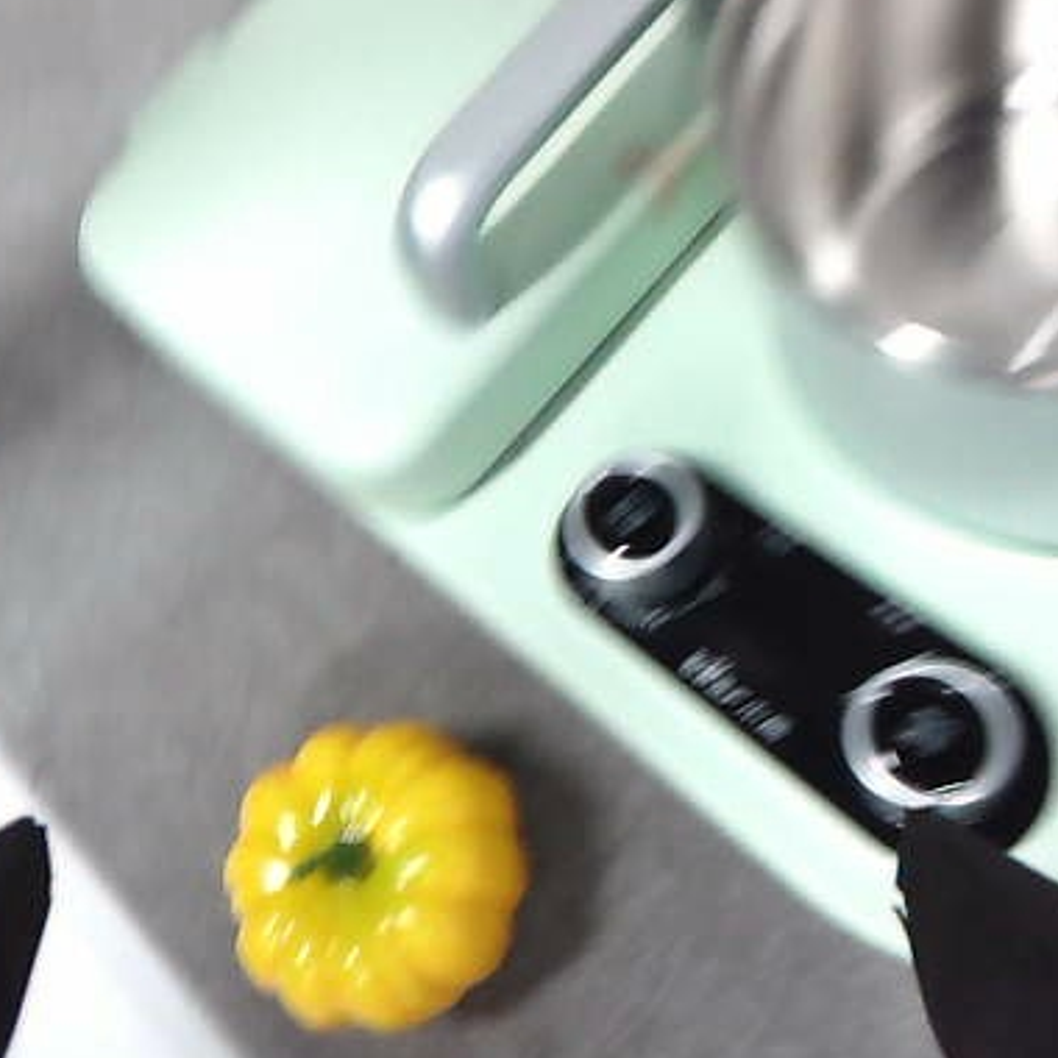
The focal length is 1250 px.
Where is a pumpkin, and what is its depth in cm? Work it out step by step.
Location: (374, 875)
Edge pixels: (224, 877), (527, 877)
Apparent size = 527 - 224 = 303 px
Real size ≈ 8.0 cm
Depth = focal length × real size / apparent size = 1250 × 8.0 / 303 = 33.0 cm
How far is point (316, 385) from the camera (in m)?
0.339
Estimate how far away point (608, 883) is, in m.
0.350
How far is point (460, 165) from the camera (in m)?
0.302
